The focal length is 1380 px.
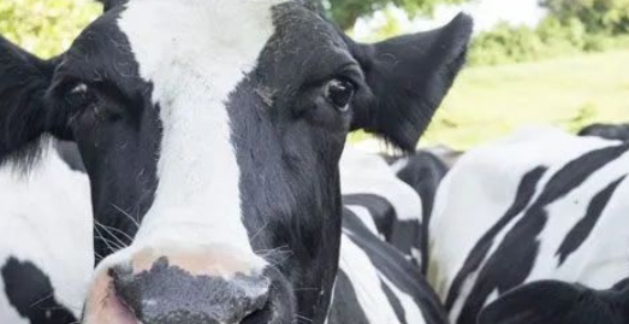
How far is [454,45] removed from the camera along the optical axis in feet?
10.5

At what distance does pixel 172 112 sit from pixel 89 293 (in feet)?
1.49

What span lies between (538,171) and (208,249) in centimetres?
441

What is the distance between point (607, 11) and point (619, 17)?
4.18ft

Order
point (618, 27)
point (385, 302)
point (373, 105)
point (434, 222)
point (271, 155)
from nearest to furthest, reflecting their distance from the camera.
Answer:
point (271, 155), point (373, 105), point (385, 302), point (434, 222), point (618, 27)

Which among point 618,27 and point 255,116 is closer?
point 255,116

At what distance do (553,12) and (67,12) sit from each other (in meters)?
40.2

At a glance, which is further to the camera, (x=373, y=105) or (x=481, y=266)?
(x=481, y=266)

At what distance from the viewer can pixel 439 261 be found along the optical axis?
21.8 feet

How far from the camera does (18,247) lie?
514 centimetres

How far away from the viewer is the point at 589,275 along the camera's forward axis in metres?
4.37

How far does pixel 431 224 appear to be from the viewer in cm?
709

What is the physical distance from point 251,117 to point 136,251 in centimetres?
49

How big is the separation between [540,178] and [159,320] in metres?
4.34

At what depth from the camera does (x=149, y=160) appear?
7.93 ft

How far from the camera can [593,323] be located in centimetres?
360

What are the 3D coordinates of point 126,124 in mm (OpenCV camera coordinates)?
(-340, -67, 2563)

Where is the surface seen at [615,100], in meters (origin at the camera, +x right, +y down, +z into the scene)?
(6.26, -1.29, 28.56)

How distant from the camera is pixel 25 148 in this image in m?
2.98

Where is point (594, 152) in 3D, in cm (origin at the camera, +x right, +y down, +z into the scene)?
(118, -4, 575)

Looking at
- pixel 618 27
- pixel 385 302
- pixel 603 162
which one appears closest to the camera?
pixel 385 302

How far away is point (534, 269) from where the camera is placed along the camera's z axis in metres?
5.07

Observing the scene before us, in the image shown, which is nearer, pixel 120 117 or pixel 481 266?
pixel 120 117
